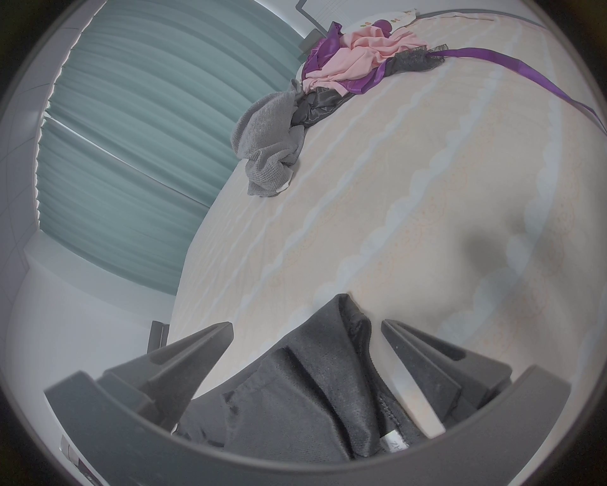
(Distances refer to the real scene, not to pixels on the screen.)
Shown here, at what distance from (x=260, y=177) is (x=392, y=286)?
0.223 m

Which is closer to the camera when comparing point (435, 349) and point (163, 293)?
point (435, 349)

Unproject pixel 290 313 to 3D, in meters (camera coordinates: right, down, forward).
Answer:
(-0.012, 0.063, 0.142)

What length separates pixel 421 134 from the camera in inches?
4.32

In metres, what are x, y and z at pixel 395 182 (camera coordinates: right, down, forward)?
(0.073, -0.048, 0.116)

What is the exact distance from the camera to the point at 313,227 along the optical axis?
16.6cm

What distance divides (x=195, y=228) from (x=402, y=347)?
1.888 meters

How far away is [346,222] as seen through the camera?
138 millimetres

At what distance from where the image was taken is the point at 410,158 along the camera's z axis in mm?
112

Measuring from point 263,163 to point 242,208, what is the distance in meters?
0.196

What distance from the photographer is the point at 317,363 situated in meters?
0.093

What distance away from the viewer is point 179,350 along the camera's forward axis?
0.050m

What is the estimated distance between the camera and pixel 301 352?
0.104 m

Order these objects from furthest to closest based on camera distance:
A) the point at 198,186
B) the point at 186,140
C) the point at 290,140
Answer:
1. the point at 198,186
2. the point at 186,140
3. the point at 290,140

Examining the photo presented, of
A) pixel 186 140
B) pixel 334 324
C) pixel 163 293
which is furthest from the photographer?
pixel 163 293

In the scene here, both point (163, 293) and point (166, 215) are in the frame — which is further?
point (163, 293)

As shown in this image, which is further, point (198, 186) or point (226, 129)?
point (198, 186)

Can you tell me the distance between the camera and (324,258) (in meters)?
0.140

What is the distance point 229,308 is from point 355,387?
0.721 feet

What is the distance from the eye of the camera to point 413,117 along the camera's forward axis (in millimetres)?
122

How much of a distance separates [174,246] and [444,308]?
214.4 cm

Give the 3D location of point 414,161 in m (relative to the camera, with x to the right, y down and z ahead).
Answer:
(0.090, -0.066, 0.109)

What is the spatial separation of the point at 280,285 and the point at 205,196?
1569mm
